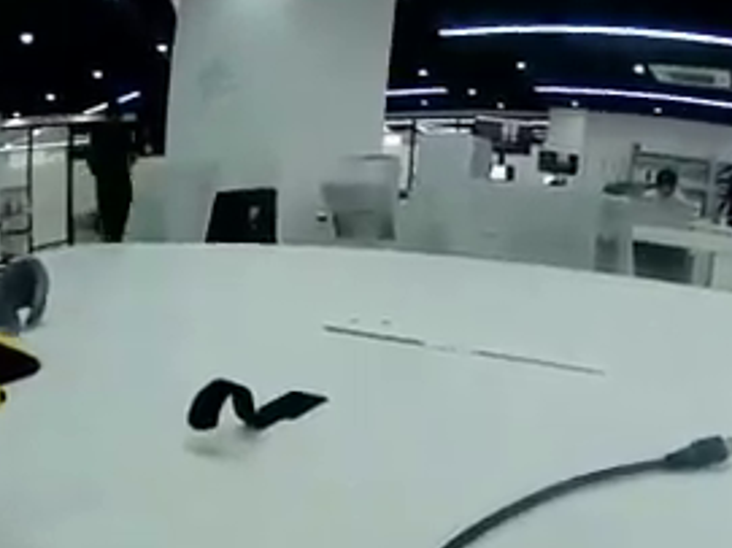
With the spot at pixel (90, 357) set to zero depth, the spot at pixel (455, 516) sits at -29.1 cm.
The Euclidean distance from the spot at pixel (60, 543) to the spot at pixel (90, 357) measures 33.8 cm.
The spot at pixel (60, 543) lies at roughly 23.5 cm from the camera.
